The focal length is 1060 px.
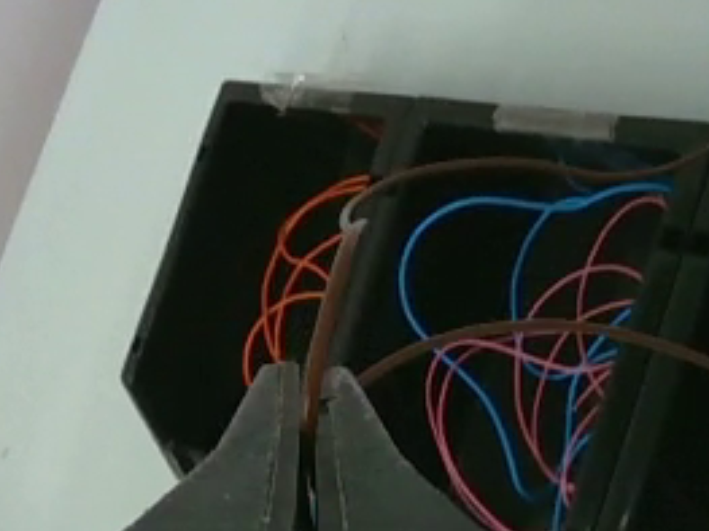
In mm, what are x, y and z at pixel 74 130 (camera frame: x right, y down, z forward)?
(-193, -93, 718)

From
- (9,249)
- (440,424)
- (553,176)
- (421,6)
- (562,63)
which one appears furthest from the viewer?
(9,249)

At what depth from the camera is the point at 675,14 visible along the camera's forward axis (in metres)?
0.409

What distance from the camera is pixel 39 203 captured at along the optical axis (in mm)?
724

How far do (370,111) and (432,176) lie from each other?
1.53 inches

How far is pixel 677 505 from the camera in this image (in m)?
0.292

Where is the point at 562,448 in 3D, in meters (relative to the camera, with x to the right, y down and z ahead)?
(0.073, 0.065, 0.375)

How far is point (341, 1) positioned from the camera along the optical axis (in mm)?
555

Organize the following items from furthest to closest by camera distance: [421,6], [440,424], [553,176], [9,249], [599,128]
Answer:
[9,249] → [421,6] → [440,424] → [553,176] → [599,128]

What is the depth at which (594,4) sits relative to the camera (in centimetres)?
43.8

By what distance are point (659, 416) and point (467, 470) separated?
127mm

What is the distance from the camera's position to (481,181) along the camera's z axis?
383mm

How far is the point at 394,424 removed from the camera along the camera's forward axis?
15.20 inches

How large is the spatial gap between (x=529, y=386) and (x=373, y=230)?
82mm

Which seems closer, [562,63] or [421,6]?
[562,63]

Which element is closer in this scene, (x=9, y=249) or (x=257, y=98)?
(x=257, y=98)

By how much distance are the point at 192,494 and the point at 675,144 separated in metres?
0.240

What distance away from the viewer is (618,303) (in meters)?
0.381

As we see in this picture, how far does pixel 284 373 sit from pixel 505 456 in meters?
0.265

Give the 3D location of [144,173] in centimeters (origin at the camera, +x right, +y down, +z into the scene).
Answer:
(-12.9, -5.6, 64.2)

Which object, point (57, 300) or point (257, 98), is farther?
point (57, 300)

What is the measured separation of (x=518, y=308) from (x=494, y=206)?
0.143 ft

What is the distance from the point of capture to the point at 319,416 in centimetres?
11.8
